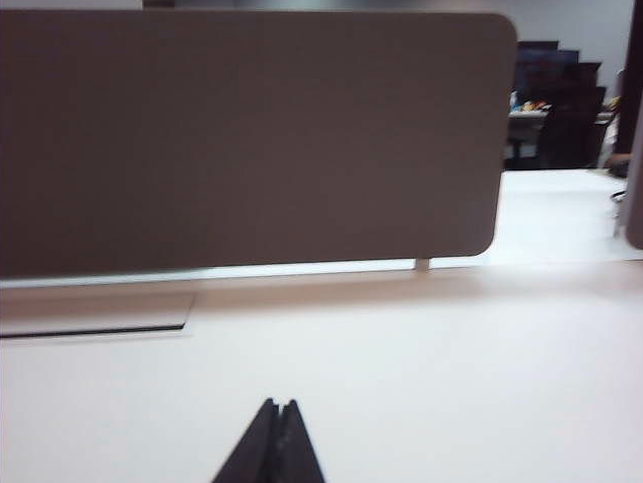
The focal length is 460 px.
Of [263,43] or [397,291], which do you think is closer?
[263,43]

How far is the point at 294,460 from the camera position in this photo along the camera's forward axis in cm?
8.1

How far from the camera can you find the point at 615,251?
2.488 feet

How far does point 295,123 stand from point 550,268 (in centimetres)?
43.4

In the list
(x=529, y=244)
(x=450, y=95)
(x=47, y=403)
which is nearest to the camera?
(x=47, y=403)

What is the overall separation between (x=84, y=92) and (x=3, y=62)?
0.087 meters

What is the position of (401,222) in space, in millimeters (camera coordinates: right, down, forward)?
(110, -26, 634)

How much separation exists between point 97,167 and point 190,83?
15.3 cm

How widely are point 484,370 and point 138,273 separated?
1.489ft

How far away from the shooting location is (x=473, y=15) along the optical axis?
0.542m

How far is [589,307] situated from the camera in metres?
0.568

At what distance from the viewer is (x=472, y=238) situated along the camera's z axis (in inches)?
25.82

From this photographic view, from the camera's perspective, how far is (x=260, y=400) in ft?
1.322

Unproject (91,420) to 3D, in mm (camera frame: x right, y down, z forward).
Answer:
(-188, 147, 382)

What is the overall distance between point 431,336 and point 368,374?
0.104 metres

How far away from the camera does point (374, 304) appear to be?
1.892 ft

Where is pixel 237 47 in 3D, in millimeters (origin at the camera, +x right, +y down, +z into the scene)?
(-95, -221, 527)

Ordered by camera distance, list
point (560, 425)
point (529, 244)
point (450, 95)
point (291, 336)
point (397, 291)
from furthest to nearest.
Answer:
point (529, 244), point (397, 291), point (450, 95), point (291, 336), point (560, 425)

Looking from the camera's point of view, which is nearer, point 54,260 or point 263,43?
point 263,43

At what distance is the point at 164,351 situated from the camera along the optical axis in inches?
18.88

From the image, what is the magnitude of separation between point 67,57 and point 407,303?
48.4 cm

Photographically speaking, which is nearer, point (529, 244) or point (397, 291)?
point (397, 291)

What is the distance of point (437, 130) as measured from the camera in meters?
0.588
